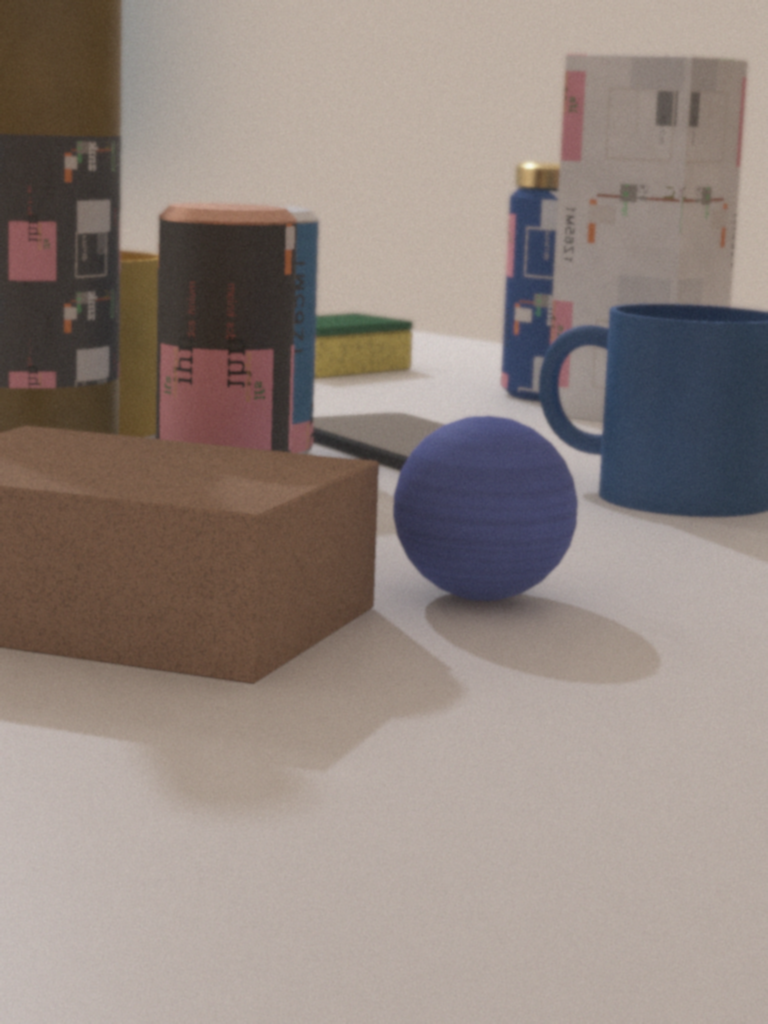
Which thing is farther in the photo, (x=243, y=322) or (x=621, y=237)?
(x=621, y=237)

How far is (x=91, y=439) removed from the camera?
0.71m

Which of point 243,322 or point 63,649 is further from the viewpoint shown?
point 243,322

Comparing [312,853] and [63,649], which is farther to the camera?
[63,649]

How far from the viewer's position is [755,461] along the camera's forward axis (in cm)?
88.3

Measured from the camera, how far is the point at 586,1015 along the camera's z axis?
39.4 cm

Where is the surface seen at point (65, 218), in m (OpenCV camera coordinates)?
(-0.146, -0.134, 0.906)

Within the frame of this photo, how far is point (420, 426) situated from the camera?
1045mm

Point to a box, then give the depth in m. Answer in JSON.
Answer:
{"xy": [180, 551], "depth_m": 0.606}

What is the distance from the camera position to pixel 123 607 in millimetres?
617

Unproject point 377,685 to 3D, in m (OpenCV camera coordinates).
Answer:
(-0.002, 0.053, 0.610)

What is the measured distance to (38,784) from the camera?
1.683ft

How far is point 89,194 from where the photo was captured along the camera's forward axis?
912 millimetres

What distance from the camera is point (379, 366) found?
129.8cm

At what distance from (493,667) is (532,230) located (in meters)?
0.59

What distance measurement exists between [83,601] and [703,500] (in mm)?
350

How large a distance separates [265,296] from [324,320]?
554 millimetres

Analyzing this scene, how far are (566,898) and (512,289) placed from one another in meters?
0.78
